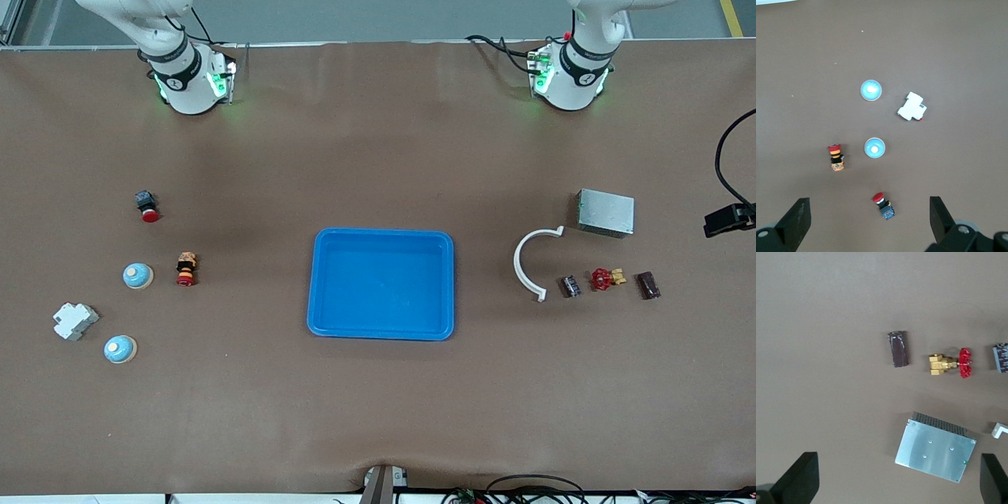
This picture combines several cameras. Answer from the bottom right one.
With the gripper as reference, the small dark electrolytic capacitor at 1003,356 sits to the right.
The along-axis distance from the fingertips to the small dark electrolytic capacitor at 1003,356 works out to 30.8 cm.
